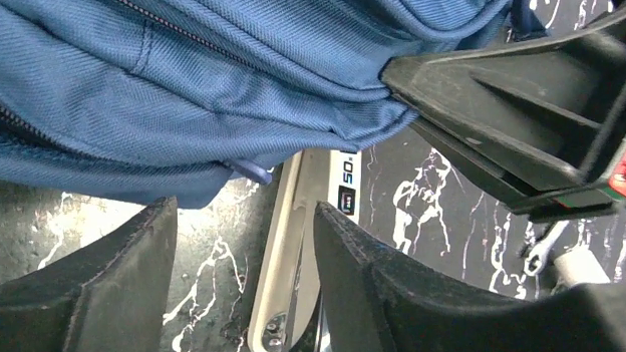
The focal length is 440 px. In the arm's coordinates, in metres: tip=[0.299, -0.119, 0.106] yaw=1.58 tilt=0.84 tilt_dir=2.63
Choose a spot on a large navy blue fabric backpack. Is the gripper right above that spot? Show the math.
Large navy blue fabric backpack: pixel (114, 56)
Going straight down, the gripper lands at: (211, 193)
Error right in the picture ≈ -0.040 m
Error up in the picture ≈ 0.051 m
Picture right, in the arm's axes = (cos(yaw), sin(yaw)) = (cos(1.58), sin(1.58)) = (-0.009, 1.000)
Picture up, in the arm's axes = (-sin(yaw), cos(yaw)) = (-1.000, -0.009)
Move = error right * picture right + error up * picture up = -0.040 * (-0.009, 1.000) + 0.051 * (-1.000, -0.009) = (-0.051, -0.040) m
New position = tip + move = (0.299, -0.119) + (-0.051, -0.040) = (0.248, -0.159) m
Distance to move = sqrt((-0.051)^2 + (-0.040)^2) = 0.065 m
Lined up (within 0.02 m)? 0.065 >= 0.02, so no
